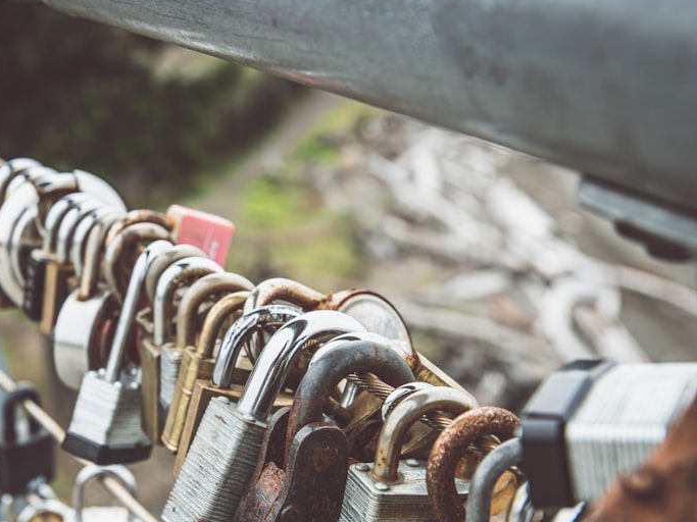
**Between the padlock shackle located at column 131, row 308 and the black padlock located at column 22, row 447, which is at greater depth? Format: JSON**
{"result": "black padlock"}

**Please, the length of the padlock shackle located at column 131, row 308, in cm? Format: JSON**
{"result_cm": 5.6}

